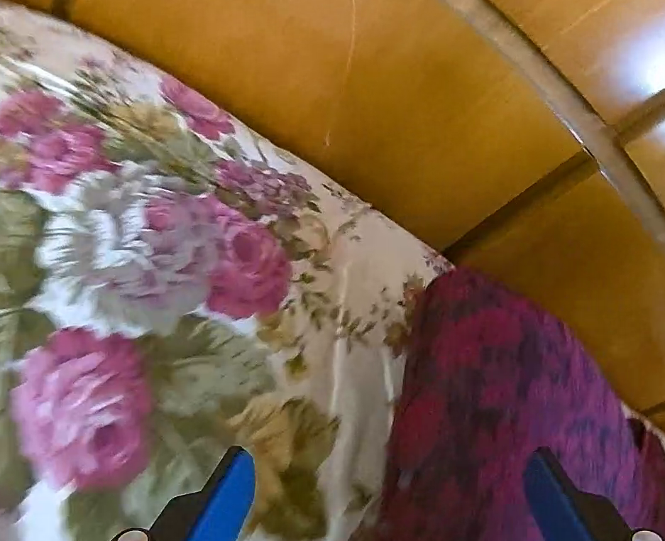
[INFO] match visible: no
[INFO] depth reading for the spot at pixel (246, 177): 23.5 centimeters
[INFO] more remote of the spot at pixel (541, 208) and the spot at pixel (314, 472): the spot at pixel (541, 208)
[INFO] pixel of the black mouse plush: not in frame
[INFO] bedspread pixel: (72, 308)
